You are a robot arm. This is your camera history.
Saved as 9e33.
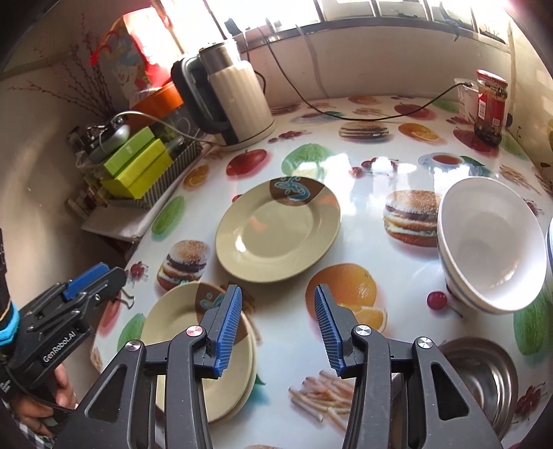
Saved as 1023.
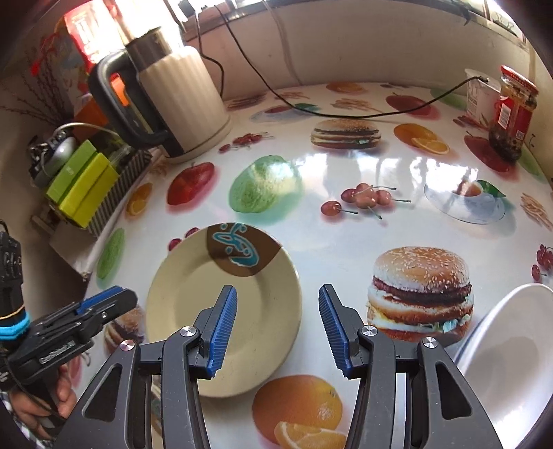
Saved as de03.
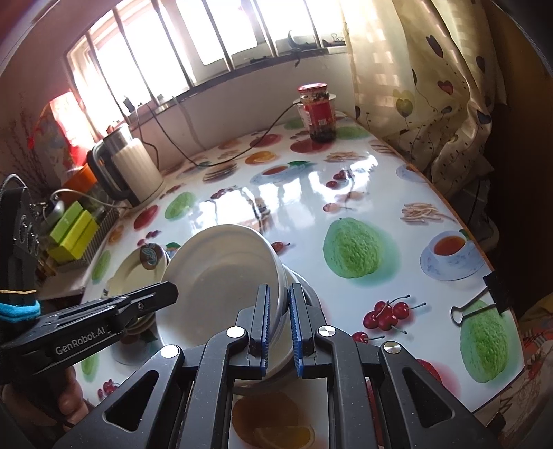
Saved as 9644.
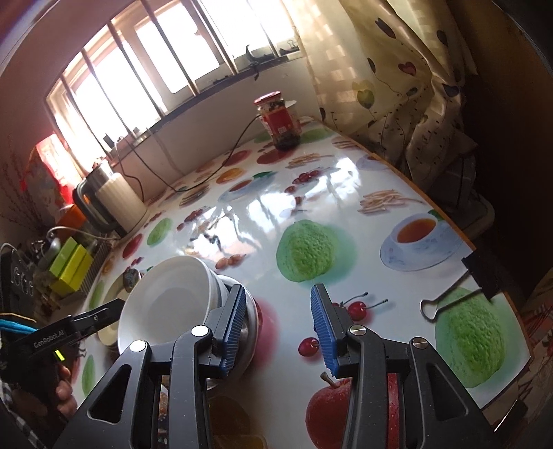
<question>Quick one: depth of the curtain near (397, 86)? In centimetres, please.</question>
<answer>37.1 cm.</answer>
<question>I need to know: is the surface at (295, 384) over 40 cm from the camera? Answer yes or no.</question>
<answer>No.</answer>
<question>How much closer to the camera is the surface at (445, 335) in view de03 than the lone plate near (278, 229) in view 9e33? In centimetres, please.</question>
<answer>10.4 cm.</answer>
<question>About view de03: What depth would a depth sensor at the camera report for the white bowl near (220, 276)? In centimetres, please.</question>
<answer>15.8 cm.</answer>
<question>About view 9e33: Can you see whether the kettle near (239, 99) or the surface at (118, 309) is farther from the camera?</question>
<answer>The kettle near (239, 99).</answer>
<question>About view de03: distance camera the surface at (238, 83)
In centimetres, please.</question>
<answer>52.2 cm.</answer>
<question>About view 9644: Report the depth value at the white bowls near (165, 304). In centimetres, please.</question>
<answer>16.1 cm.</answer>
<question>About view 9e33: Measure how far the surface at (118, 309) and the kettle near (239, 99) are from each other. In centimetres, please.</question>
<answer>43.8 cm.</answer>
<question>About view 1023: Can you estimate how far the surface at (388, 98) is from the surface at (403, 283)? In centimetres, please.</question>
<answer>32.6 cm.</answer>
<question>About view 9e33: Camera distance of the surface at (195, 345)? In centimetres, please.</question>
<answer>6.8 cm.</answer>
